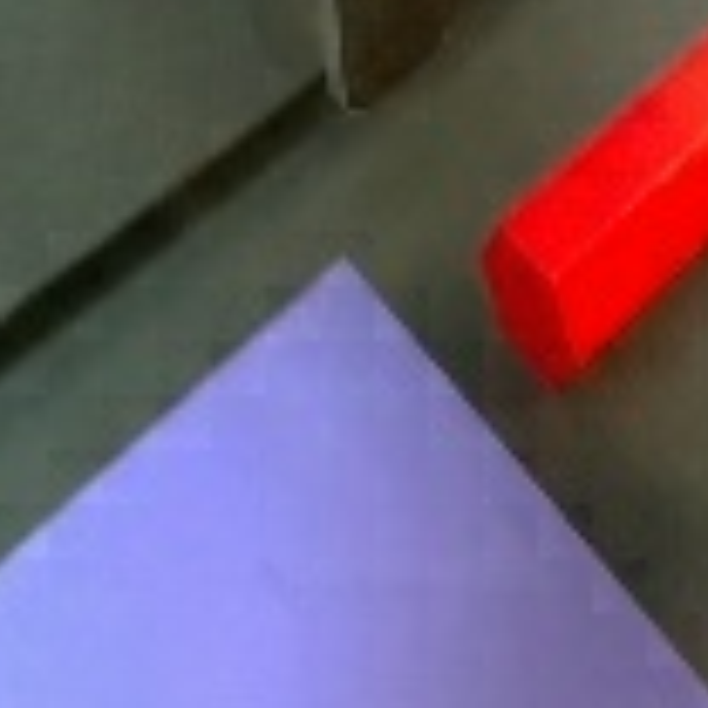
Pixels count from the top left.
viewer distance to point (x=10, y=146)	17.6 cm
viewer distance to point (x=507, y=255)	15.7 cm
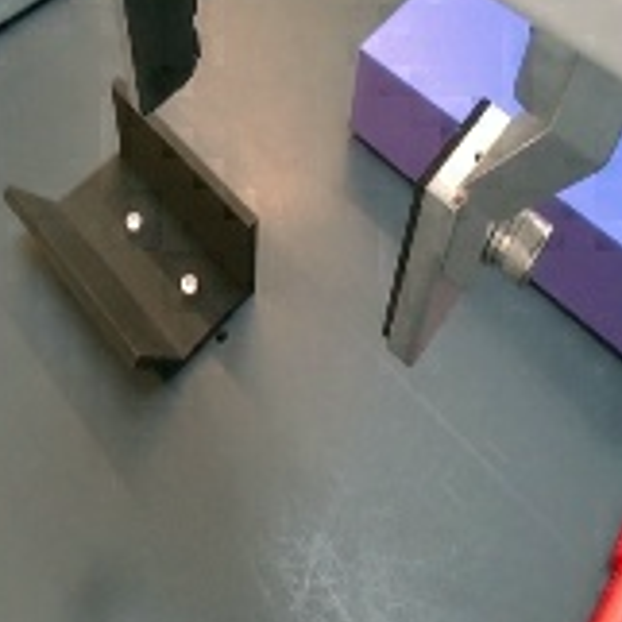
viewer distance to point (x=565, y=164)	9.5 cm
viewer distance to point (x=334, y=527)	29.9 cm
